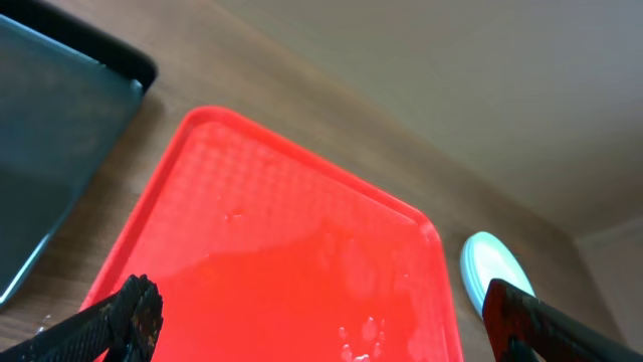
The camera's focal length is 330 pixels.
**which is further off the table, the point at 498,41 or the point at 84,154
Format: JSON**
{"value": "point at 498,41"}

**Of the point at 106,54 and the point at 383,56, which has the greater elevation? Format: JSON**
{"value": "point at 383,56"}

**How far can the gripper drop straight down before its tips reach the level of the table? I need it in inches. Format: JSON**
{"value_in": 8.3}

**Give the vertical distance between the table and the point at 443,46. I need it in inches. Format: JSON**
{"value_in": 6.5}

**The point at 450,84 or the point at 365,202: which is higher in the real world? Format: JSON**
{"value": "point at 450,84"}

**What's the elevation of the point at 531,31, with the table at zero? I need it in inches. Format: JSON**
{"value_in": 10.4}

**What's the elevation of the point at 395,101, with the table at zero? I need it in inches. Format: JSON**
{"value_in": 1.3}

